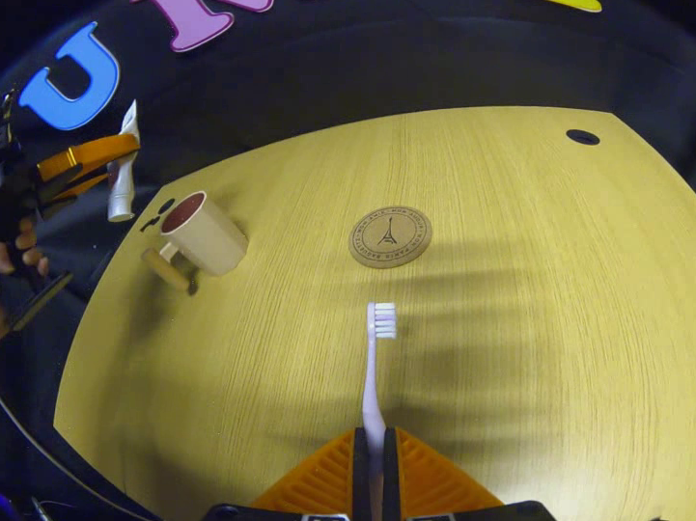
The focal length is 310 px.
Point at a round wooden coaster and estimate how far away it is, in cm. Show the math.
Pixel: (388, 239)
Opposite edges: (350, 237), (430, 237)
Span in pixels = 430 - 350 = 80 px
Physical span ≈ 9.0 cm
Distance = focal length · physical span / span in pixels = 310 · 9.0 / 80 = 34.9 cm
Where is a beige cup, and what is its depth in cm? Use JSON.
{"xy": [204, 236], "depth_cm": 33.4}
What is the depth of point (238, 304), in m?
0.35
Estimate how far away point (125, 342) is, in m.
0.40
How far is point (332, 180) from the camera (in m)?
0.43
